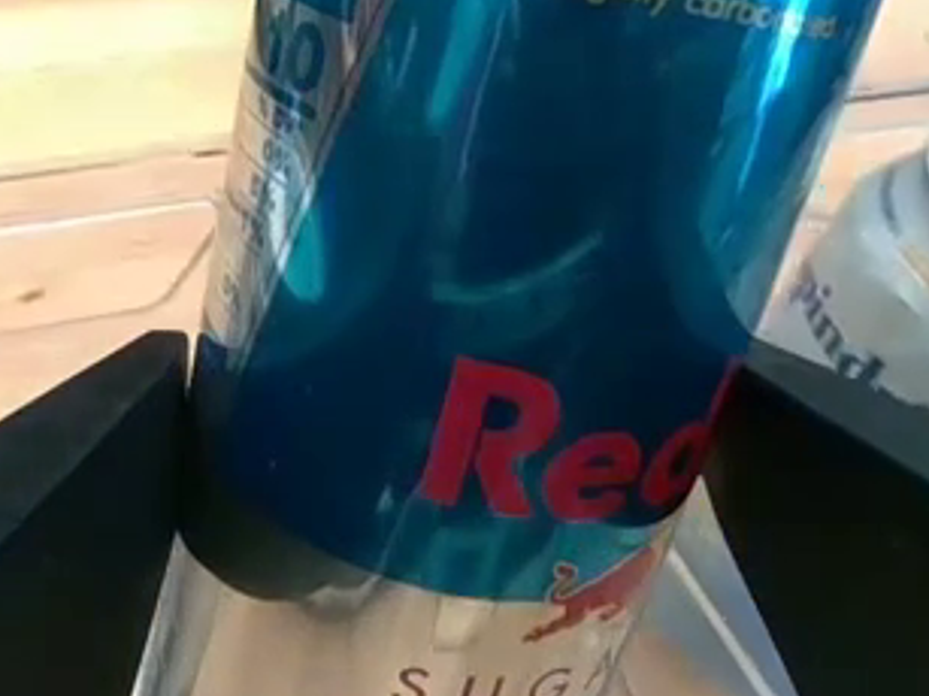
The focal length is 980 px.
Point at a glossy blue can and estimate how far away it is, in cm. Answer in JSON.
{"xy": [534, 167], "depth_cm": 7.0}
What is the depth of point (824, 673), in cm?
8.1
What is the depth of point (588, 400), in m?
0.077
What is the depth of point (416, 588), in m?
0.082
